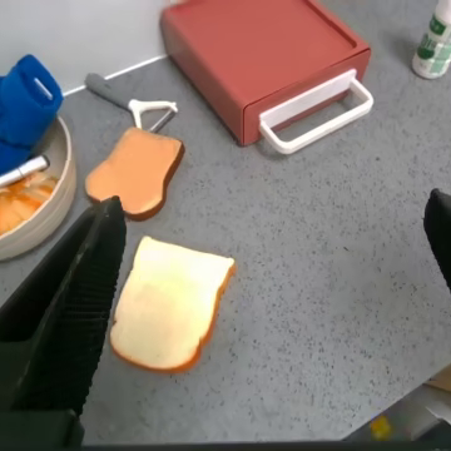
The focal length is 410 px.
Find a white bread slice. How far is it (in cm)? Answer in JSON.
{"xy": [165, 312], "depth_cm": 41.4}
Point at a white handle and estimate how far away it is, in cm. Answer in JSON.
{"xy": [343, 82], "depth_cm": 52.9}
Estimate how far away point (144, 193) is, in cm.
47.6
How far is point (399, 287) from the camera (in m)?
0.448
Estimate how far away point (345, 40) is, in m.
0.529
